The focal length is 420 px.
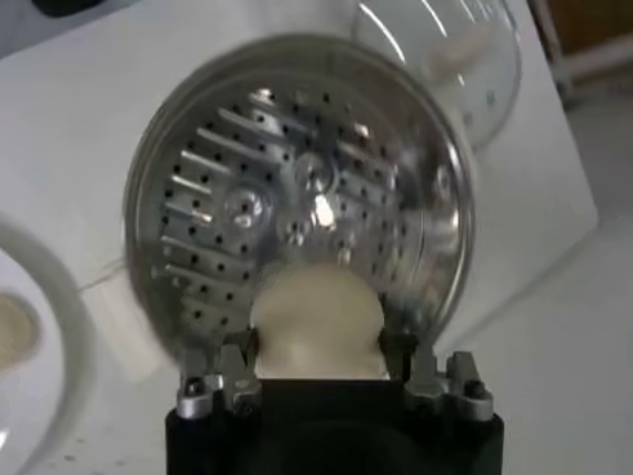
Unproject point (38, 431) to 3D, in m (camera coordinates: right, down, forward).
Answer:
(-0.314, 0.218, 0.457)

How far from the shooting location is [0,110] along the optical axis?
42.2 centimetres

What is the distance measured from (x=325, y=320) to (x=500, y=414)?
1.450 ft

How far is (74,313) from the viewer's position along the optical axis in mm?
462

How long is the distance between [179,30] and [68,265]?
0.294 meters

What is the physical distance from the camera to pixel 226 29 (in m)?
0.496

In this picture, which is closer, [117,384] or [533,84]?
[117,384]

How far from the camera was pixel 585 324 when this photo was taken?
0.673m

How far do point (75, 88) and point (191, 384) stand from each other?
42.3 centimetres

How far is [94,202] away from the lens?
459mm

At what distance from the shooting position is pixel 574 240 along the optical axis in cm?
71.8

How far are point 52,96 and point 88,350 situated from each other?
0.927 feet

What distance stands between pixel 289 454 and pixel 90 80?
1.533 feet

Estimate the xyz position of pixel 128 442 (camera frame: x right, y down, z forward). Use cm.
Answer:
(-22.7, 24.6, 49.4)

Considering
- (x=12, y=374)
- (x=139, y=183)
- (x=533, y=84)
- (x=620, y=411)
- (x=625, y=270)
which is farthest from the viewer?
(x=625, y=270)

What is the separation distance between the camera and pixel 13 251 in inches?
17.15

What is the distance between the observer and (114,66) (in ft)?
1.498

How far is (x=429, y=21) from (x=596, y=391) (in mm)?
532

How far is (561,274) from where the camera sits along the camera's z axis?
71.4 cm

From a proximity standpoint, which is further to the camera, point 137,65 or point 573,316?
point 573,316

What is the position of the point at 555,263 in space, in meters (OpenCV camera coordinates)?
(0.392, 0.044, 0.708)

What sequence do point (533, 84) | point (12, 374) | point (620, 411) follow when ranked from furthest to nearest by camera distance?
point (533, 84) → point (620, 411) → point (12, 374)

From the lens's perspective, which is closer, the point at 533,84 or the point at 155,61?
the point at 155,61
